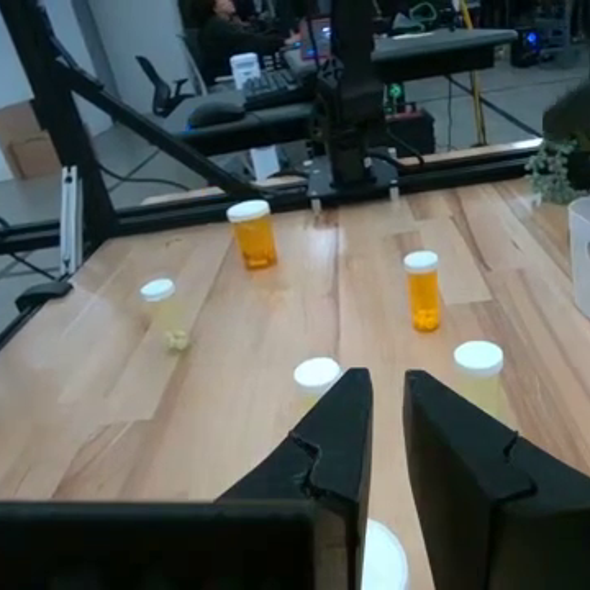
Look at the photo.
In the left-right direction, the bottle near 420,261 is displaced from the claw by 4.5 cm to the right.
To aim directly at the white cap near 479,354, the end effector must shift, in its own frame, down.
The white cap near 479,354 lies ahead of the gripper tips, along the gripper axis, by 16.6 cm.
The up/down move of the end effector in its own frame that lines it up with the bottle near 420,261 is 6.1 cm down.
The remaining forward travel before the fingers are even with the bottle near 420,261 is 29.4 cm.
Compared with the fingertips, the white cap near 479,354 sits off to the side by 6.2 cm to the right.
